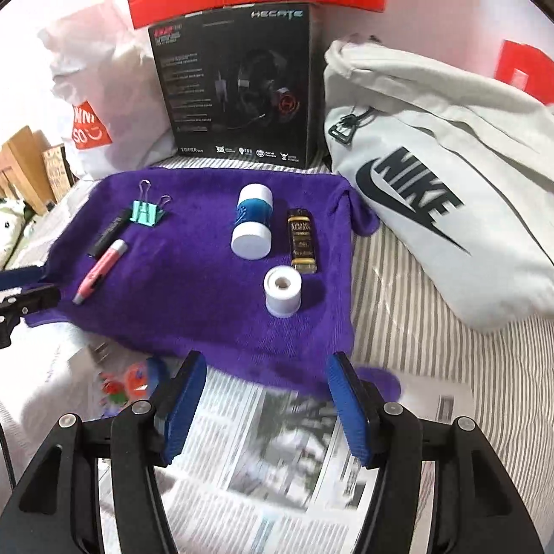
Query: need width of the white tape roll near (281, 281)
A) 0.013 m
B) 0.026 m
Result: B
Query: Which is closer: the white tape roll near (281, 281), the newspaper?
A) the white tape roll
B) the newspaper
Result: B
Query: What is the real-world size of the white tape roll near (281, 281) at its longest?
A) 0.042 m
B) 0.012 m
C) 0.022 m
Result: A
